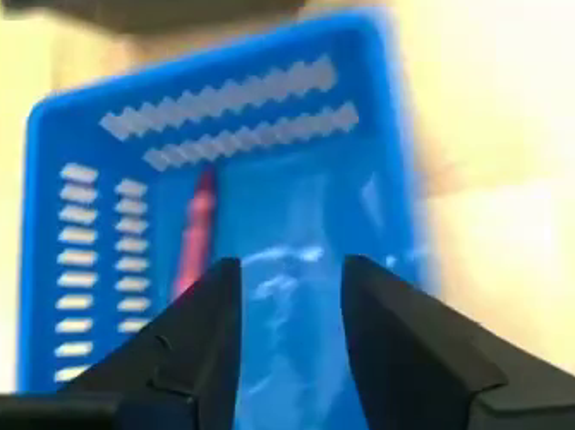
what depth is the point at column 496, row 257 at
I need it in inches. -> 6.6 inches or so.
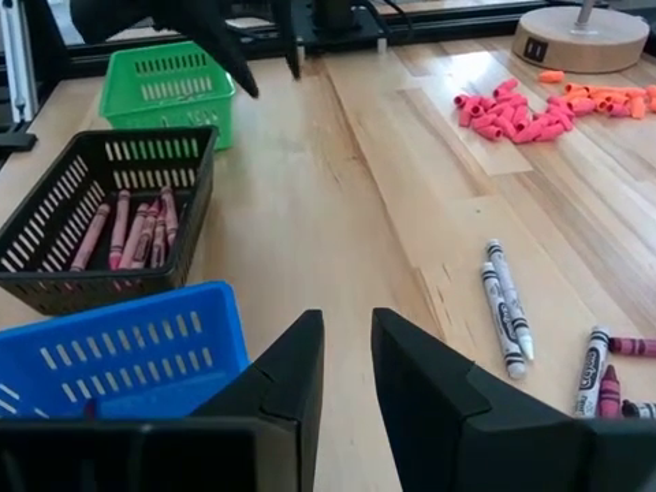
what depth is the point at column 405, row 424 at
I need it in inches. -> 3.2 inches or so.
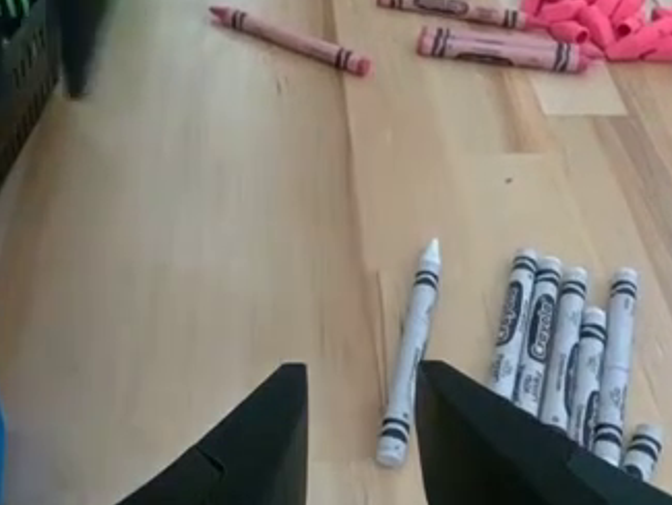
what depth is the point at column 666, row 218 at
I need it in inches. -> 11.2 inches or so.
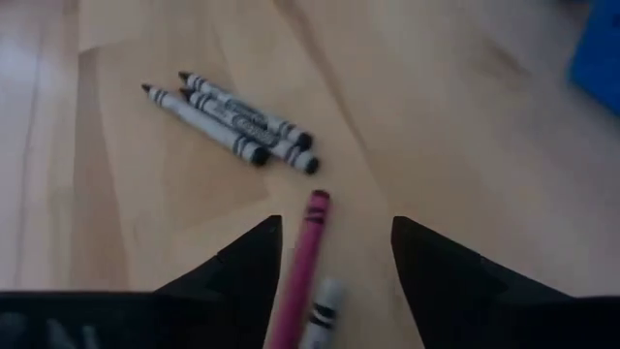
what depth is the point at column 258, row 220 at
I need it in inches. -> 5.3 inches or so.
